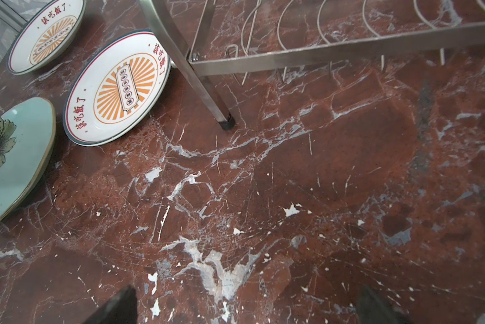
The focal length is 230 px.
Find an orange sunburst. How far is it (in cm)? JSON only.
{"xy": [107, 105], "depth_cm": 31.9}
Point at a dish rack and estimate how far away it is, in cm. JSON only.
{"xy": [392, 46], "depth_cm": 12.5}
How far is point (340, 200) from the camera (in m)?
0.181
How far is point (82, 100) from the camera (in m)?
0.338
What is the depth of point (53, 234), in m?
0.272
